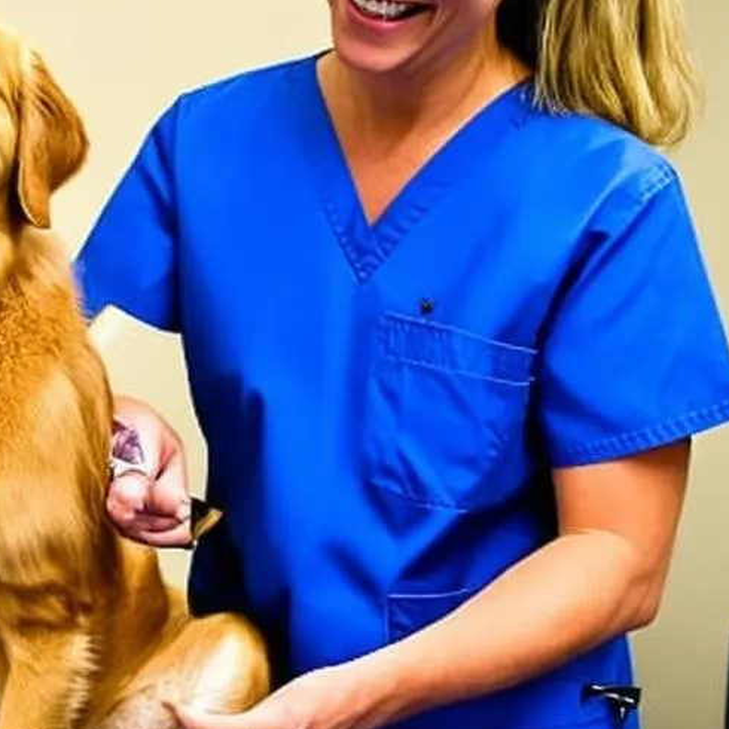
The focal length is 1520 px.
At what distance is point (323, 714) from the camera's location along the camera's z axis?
44.3 inches

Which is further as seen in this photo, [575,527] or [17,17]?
[17,17]

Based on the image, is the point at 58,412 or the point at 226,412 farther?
the point at 226,412

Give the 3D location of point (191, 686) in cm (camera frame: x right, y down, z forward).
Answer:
(-14, 26, 123)

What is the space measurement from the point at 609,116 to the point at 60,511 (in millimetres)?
618

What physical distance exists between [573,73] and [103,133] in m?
1.29

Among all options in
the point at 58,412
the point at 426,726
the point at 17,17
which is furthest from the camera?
the point at 17,17

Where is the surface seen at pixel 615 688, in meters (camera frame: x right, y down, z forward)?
(0.22, 0.28, 1.34)

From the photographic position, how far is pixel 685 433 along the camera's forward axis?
1.27 m

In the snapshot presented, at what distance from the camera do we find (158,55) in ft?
8.25

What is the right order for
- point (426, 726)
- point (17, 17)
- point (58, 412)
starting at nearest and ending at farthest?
point (58, 412), point (426, 726), point (17, 17)

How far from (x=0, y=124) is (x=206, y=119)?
345mm

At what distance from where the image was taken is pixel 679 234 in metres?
1.29

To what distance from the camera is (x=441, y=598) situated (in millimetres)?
1284

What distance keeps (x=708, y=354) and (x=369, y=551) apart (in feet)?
1.06

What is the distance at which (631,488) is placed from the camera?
1.27 m

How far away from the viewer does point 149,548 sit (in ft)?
4.19

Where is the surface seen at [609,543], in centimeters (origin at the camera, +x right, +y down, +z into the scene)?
(20, 14, 125)

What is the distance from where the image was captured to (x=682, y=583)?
8.87ft

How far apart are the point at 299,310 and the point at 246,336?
0.17ft

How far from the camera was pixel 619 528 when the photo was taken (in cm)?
126

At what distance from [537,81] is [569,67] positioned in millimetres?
31
